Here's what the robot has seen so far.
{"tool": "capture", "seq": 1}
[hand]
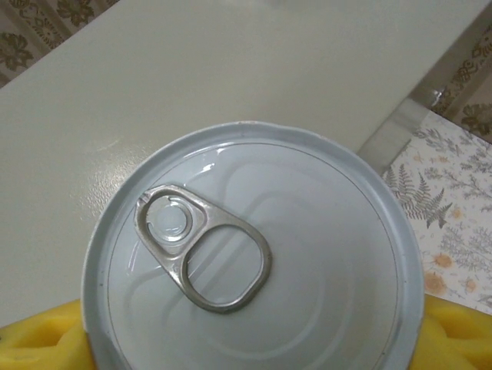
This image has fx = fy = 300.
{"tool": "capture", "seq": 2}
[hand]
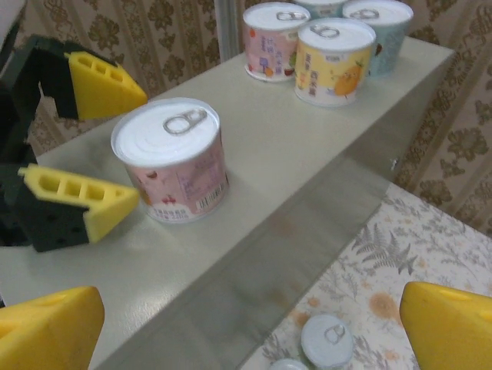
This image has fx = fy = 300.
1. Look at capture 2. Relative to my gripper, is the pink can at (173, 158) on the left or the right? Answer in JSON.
{"estimate": "left"}
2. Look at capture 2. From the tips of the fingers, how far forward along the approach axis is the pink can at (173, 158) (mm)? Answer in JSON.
{"estimate_mm": 110}
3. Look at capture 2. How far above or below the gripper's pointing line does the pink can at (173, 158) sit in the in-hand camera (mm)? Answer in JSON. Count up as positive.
{"up_mm": 7}
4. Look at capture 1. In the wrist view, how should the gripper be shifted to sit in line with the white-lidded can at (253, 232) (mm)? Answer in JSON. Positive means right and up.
{"right_mm": 0, "up_mm": 25}
